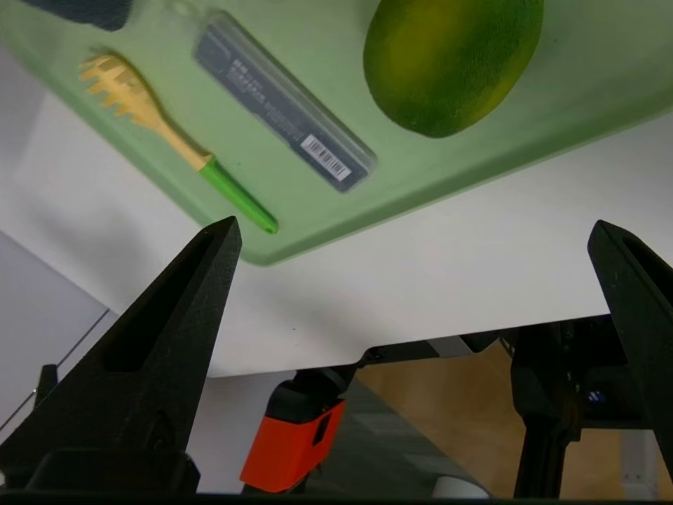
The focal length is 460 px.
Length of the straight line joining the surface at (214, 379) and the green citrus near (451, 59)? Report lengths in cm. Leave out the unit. 76.9
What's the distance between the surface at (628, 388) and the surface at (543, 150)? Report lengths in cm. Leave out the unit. 37.3
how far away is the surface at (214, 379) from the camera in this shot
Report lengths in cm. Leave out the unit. 82.6
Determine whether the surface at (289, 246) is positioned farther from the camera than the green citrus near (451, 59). yes
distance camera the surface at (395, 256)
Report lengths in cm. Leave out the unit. 35.6
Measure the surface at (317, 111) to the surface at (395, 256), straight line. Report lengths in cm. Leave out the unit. 13.3
